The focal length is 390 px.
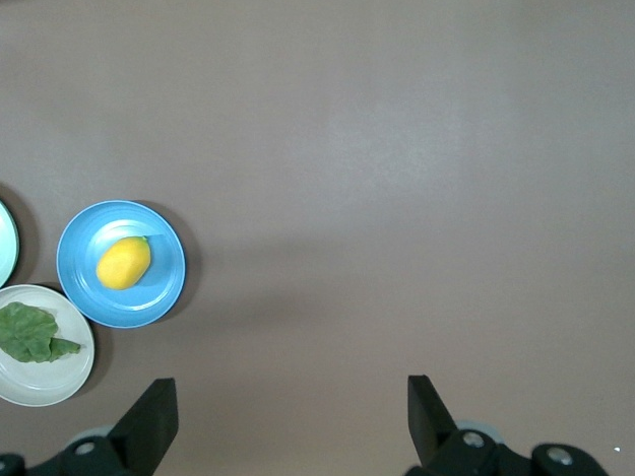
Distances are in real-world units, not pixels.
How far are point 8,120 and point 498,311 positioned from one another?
31.38 inches

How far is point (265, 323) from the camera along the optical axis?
0.606 m

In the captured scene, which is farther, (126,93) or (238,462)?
(238,462)

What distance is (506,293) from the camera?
0.587 m

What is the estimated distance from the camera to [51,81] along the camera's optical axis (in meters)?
0.588

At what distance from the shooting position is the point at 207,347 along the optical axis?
0.613m

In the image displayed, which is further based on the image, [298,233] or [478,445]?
[298,233]

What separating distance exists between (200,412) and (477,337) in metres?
0.447

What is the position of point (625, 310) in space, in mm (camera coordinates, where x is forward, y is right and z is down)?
(582, 463, 109)

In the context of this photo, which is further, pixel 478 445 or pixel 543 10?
pixel 543 10

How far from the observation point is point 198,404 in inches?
24.42

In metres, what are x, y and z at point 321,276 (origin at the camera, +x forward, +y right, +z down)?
(0.597, 0.006, 0.058)

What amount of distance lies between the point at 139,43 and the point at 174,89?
0.279 feet

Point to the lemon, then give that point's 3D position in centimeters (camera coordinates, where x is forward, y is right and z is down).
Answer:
[125, 262], at (54.3, -26.6, 3.4)

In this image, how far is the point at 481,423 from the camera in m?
0.605

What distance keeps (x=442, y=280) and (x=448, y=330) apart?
0.254 feet

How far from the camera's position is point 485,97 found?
56.4cm

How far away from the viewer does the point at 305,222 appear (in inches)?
23.26
